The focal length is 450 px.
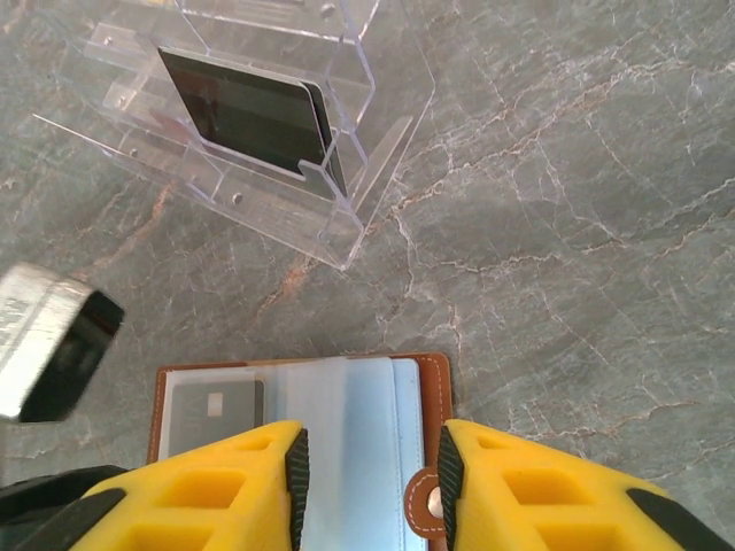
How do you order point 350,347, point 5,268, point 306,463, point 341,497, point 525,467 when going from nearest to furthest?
point 525,467
point 306,463
point 341,497
point 350,347
point 5,268

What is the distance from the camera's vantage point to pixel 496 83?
21.0 centimetres

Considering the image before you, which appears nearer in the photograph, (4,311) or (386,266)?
(4,311)

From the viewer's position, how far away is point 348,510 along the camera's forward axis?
18.3 cm

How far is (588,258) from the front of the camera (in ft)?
0.587

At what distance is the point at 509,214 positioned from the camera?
195 millimetres

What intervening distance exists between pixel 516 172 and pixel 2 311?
193 millimetres

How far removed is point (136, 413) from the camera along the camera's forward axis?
9.75 inches

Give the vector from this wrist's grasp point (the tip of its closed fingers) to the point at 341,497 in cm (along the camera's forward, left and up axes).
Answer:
(9.2, 1.3, -5.8)

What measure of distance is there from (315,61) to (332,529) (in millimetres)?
237

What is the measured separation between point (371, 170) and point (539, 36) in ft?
0.327

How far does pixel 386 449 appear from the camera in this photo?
0.600 ft

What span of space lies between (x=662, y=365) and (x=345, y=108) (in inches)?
7.34

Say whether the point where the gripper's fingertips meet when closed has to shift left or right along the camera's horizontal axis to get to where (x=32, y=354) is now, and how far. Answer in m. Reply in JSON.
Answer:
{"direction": "left", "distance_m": 0.098}

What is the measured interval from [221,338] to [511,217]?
0.158 metres

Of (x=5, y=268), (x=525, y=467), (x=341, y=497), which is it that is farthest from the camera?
(x=5, y=268)

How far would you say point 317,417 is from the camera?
0.645 ft

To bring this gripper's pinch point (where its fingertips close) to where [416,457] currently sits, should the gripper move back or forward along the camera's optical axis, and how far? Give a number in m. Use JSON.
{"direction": "forward", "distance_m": 0.085}

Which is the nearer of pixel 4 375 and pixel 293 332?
pixel 4 375

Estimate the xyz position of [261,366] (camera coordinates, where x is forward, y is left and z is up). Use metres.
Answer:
(0.218, 0.054, -0.046)

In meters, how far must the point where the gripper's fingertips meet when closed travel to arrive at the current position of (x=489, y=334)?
0.106

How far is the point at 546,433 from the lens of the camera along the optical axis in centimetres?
17.1

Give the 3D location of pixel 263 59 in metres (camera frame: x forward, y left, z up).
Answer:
(0.270, 0.066, 0.129)

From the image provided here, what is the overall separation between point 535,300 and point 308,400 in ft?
0.351

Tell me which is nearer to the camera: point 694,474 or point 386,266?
point 694,474

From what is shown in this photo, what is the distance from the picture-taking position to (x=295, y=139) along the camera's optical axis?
0.181 metres

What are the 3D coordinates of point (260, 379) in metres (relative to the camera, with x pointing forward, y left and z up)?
(0.213, 0.053, -0.051)
